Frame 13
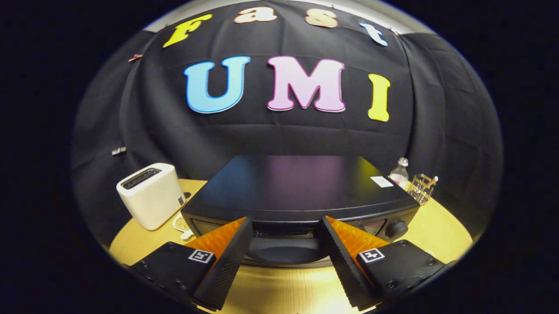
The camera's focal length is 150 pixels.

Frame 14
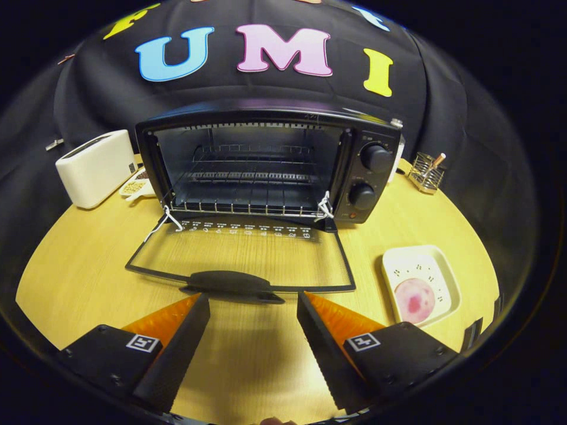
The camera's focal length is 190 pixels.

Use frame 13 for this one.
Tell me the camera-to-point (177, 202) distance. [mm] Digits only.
355

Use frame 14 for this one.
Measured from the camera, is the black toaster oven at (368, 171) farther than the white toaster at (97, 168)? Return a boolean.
false

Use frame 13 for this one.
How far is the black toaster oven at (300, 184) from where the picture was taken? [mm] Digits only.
207

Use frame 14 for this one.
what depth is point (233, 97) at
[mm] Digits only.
566

